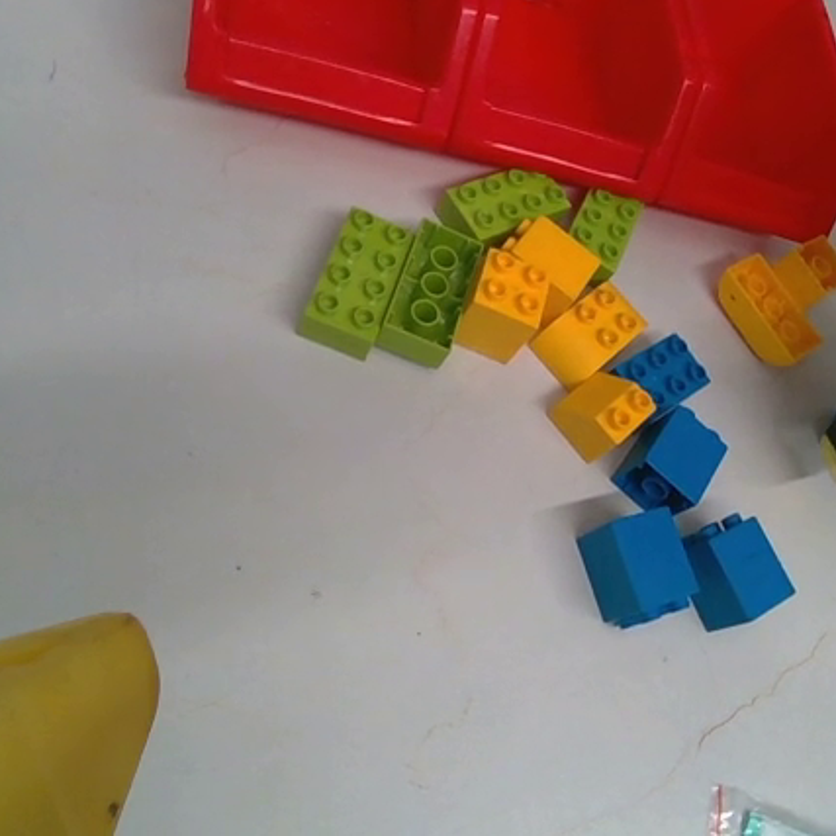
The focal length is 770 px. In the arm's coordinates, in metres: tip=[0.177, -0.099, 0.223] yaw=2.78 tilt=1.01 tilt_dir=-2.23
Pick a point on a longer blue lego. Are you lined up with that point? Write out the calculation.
Longer blue lego: at (672, 463)
Where the gripper would land if lowered straight down: (282, 738)
Offset right in the picture ≈ 0.150 m
Offset up in the picture ≈ 0.112 m
Picture right, in the arm's axes = (cos(yaw), sin(yaw)) = (cos(2.78), sin(2.78)) = (-0.935, 0.354)
Picture up, in the arm's axes = (-sin(yaw), cos(yaw)) = (-0.354, -0.935)
Move = offset right × picture right + offset up × picture up = 0.150 × (-0.935, 0.354) + 0.112 × (-0.354, -0.935) = (-0.180, -0.052) m
New position = tip + move = (0.177, -0.099) + (-0.180, -0.052) = (-0.003, -0.151) m
Length of the move = √((-0.180)² + (-0.052)²) = 0.187 m
Lined up (within 0.02 m)? 0.187 ≥ 0.02, so no
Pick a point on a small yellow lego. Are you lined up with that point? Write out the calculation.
Small yellow lego: at (607, 406)
Where the gripper would land if lowered straight down: (282, 738)
Offset right in the picture ≈ 0.120 m
Offset up in the picture ≈ 0.135 m
Picture right, in the arm's axes = (cos(yaw), sin(yaw)) = (cos(2.78), sin(2.78)) = (-0.935, 0.354)
Picture up, in the arm's axes = (-sin(yaw), cos(yaw)) = (-0.354, -0.935)
Move = offset right × picture right + offset up × picture up = 0.120 × (-0.935, 0.354) + 0.135 × (-0.354, -0.935) = (-0.160, -0.084) m
New position = tip + move = (0.177, -0.099) + (-0.160, -0.084) = (0.017, -0.183) m
Length of the move = √((-0.160)² + (-0.084)²) = 0.181 m
Lined up (within 0.02 m)? 0.181 ≥ 0.02, so no
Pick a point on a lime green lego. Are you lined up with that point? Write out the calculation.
Lime green lego: at (341, 318)
Where the gripper would land if lowered straight down: (282, 738)
Offset right in the picture ≈ -0.001 m
Offset up in the picture ≈ 0.157 m
Picture right, in the arm's axes = (cos(yaw), sin(yaw)) = (cos(2.78), sin(2.78)) = (-0.935, 0.354)
Picture up, in the arm's axes = (-sin(yaw), cos(yaw)) = (-0.354, -0.935)
Move = offset right × picture right + offset up × picture up = -0.001 × (-0.935, 0.354) + 0.157 × (-0.354, -0.935) = (-0.055, -0.147) m
New position = tip + move = (0.177, -0.099) + (-0.055, -0.147) = (0.122, -0.246) m
Length of the move = √((-0.055)² + (-0.147)²) = 0.157 m
Lined up (within 0.02 m)? 0.157 ≥ 0.02, so no
